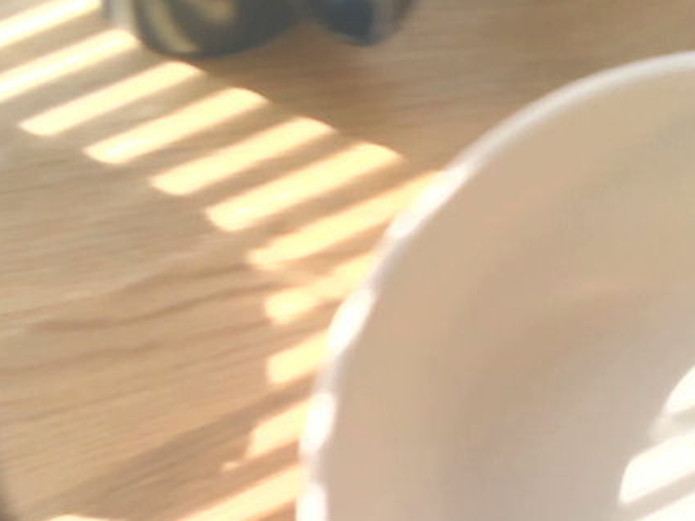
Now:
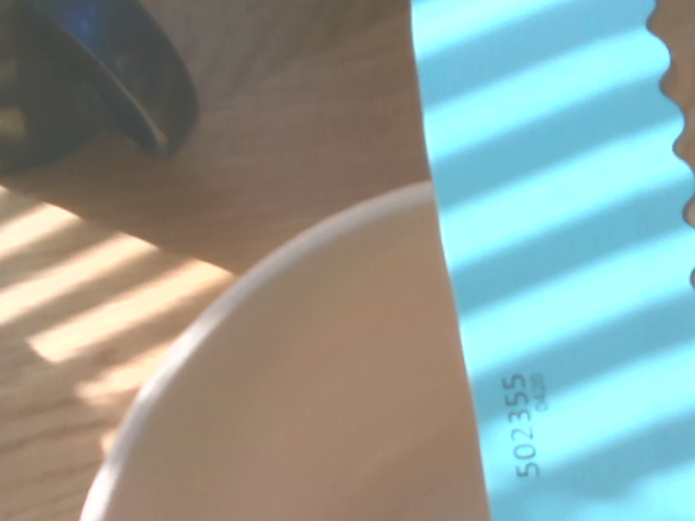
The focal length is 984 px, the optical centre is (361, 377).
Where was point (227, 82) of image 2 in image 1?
out of view
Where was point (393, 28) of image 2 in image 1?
out of view
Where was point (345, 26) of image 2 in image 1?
out of view
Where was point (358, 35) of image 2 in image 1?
out of view
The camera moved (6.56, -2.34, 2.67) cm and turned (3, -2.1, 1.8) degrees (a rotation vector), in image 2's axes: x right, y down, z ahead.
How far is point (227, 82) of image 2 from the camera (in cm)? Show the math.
Match in image 1: out of view, so can't triangulate
Estimated depth: about 33.3 cm
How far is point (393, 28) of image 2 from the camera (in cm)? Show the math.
Match in image 1: out of view, so can't triangulate
Estimated depth: about 33.7 cm
